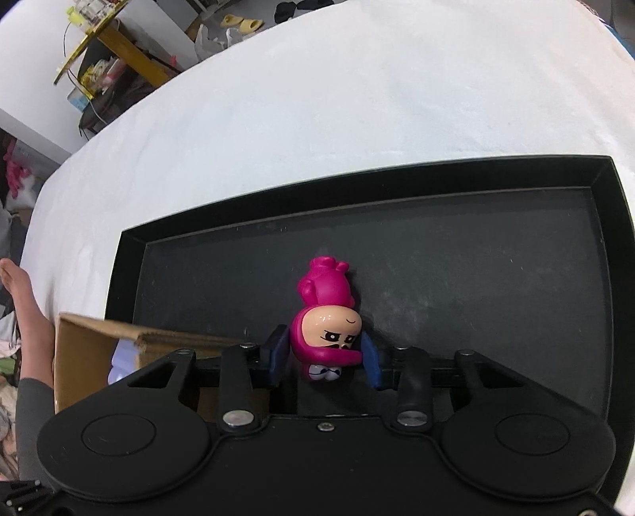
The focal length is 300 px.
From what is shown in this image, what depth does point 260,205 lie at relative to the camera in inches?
8.15

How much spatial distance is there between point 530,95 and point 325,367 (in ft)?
0.860

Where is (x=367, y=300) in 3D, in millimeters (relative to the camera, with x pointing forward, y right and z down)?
(177, 25, 22)

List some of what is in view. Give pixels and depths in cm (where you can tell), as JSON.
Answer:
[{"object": "cardboard box", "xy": [79, 349], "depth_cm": 17.0}, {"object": "yellow shelf", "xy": [119, 44]}, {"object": "tray floor", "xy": [476, 278], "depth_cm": 15.5}]

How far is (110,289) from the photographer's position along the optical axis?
24.9cm

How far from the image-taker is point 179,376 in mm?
73

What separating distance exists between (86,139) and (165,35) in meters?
0.756

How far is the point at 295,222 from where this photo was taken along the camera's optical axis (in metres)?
0.214

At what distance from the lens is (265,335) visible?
19.8 centimetres

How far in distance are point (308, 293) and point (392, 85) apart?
0.689ft

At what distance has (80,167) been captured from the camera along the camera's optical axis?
59.5 centimetres

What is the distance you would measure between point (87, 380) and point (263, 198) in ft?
0.693

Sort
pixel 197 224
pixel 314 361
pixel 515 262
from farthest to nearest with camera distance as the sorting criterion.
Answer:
pixel 197 224 → pixel 515 262 → pixel 314 361

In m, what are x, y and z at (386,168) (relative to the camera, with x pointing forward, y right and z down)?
(0.158, 0.034, -0.054)

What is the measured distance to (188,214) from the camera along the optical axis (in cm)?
22.6

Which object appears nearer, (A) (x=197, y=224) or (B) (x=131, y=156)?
(A) (x=197, y=224)

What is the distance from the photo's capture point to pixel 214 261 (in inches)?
9.32

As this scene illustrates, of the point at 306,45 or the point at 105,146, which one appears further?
the point at 105,146
